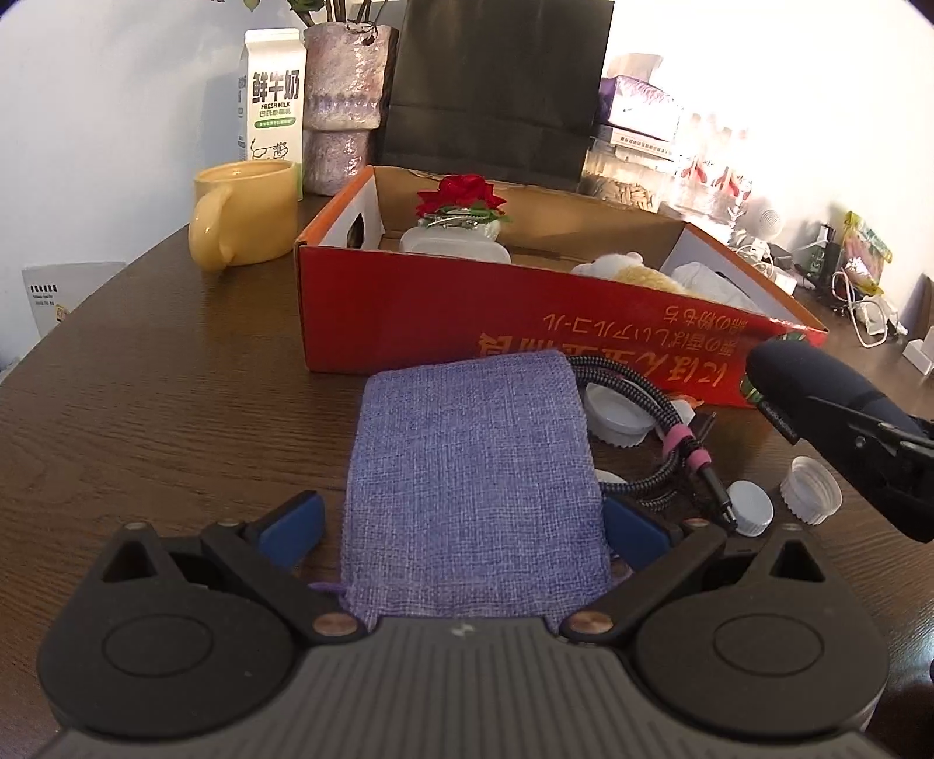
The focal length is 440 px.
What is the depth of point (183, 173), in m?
0.58
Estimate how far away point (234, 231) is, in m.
0.30
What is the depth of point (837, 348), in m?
0.41
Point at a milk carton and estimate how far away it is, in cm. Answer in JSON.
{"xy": [270, 83], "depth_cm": 37.6}
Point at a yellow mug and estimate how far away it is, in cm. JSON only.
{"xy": [244, 219], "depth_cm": 29.9}
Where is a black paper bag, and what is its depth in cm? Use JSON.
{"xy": [497, 83], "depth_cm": 44.1}
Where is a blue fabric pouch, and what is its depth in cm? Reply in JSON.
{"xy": [471, 509], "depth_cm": 14.8}
